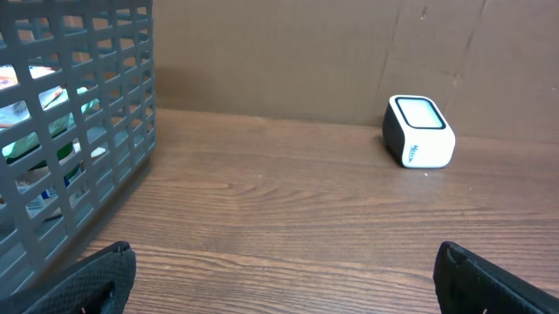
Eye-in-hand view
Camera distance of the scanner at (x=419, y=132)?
It's about 45.7 centimetres away.
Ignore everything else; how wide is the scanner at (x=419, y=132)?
Somewhere near 11.3 centimetres.
